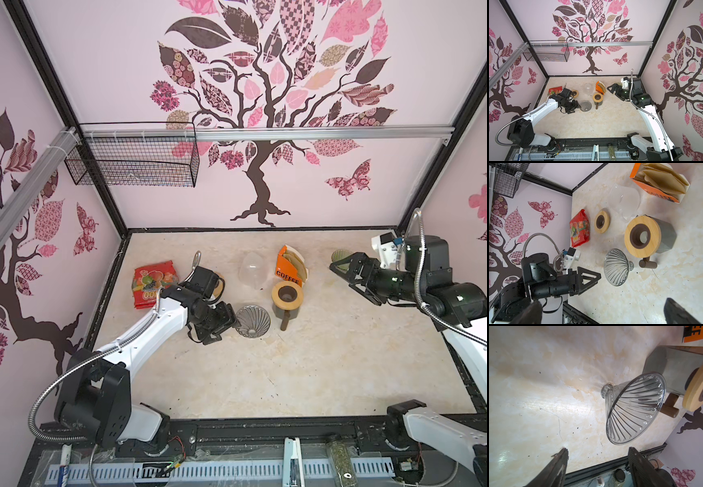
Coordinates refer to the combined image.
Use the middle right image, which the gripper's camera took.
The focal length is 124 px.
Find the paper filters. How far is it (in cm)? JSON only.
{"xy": [660, 177], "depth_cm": 33.9}
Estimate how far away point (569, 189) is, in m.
0.937
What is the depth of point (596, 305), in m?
0.577
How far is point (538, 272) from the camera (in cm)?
33.5
